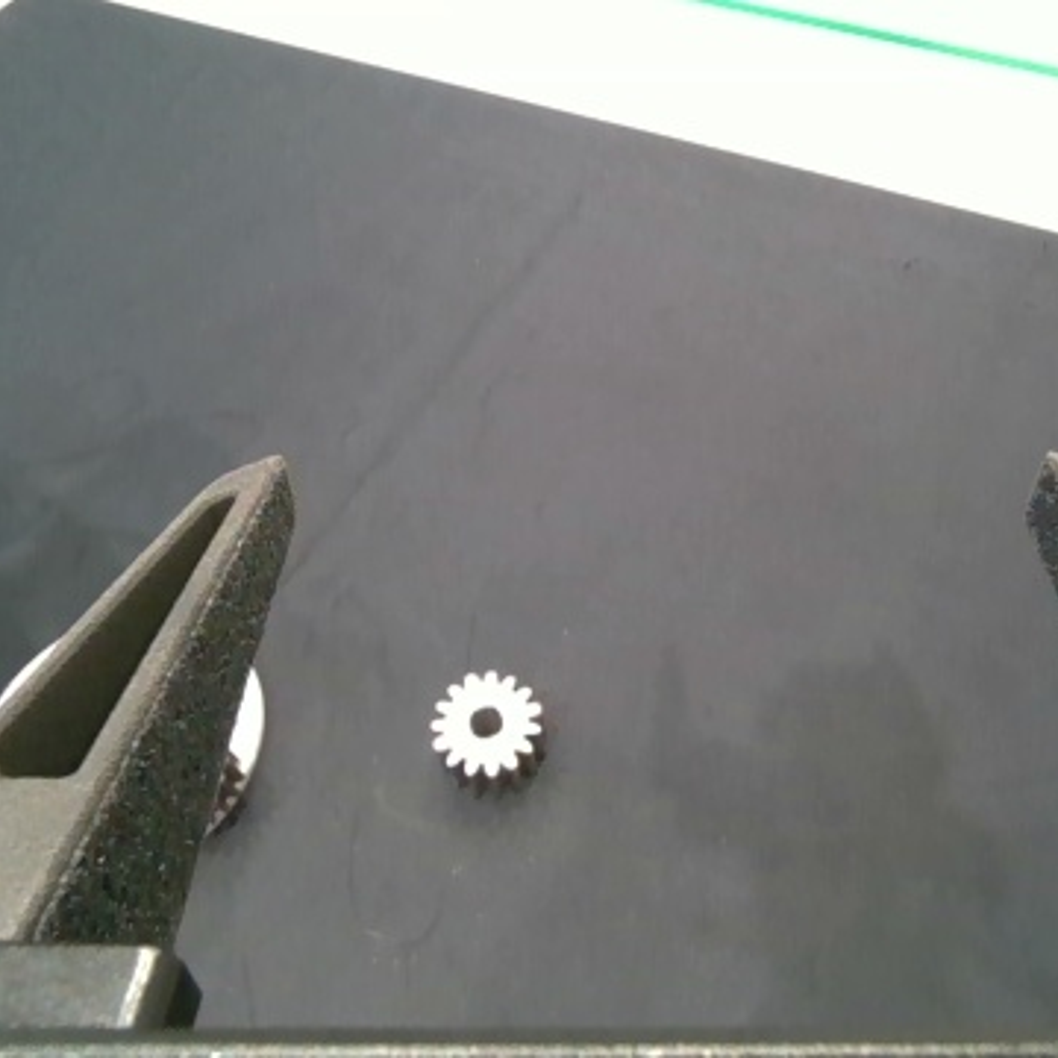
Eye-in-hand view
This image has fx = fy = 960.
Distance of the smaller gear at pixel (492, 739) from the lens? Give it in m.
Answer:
approx. 0.439 m
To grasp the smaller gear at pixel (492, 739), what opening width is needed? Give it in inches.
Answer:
approx. 1.9 in
